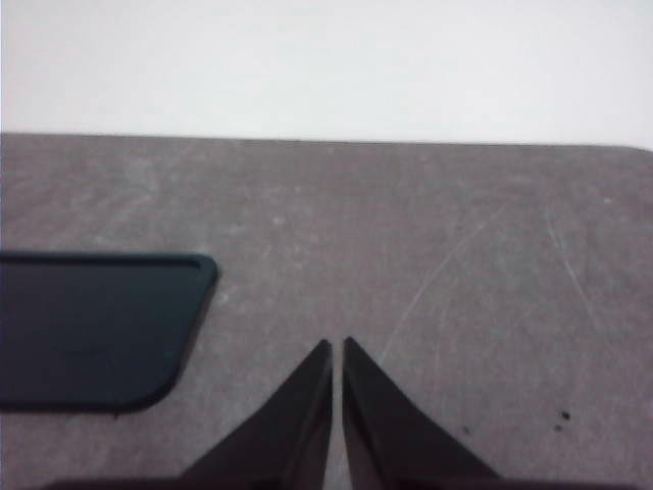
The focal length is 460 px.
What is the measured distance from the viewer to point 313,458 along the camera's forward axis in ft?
0.296

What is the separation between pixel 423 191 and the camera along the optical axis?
55.0 cm

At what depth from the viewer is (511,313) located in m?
0.349

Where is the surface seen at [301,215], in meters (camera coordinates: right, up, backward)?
(-0.035, 0.029, -0.485)

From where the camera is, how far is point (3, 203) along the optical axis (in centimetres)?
48.8

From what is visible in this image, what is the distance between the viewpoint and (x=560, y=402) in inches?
10.87

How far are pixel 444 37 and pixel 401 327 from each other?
0.482 meters

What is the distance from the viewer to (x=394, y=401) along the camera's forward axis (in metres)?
0.088

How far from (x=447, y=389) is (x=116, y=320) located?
0.230 meters

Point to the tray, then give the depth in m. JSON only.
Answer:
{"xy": [97, 332], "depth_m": 0.314}

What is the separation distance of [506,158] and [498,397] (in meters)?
0.463

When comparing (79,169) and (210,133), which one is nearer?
(79,169)

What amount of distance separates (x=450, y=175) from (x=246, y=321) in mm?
370

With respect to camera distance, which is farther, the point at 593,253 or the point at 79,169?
the point at 79,169

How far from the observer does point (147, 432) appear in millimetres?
250

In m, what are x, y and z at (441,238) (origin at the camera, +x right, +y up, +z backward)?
(0.104, 0.005, -0.449)

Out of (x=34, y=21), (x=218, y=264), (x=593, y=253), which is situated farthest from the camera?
(x=34, y=21)

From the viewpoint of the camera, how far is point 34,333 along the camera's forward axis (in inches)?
12.24
